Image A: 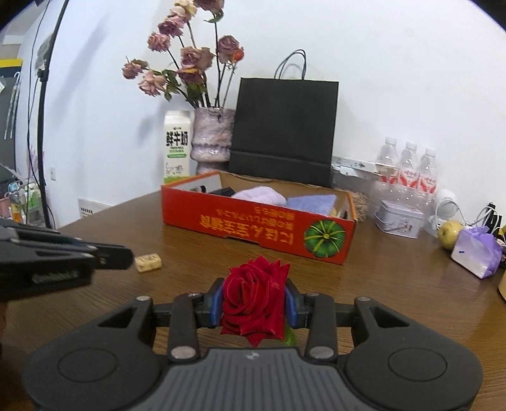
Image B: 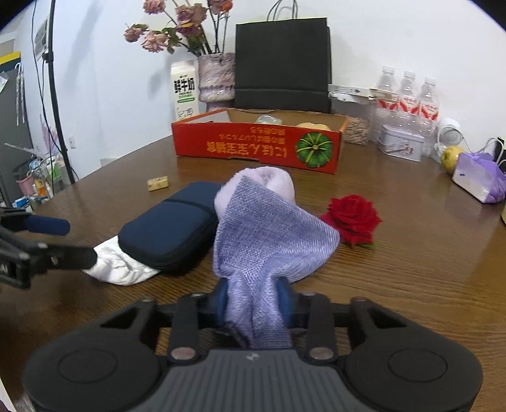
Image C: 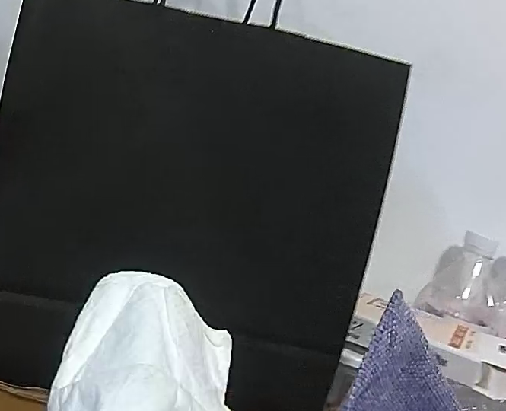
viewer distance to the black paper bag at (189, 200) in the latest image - 14 inches
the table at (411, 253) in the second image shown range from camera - 8 inches
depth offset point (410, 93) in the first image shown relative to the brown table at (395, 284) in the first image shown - 7 inches
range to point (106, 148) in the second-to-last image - 42 inches
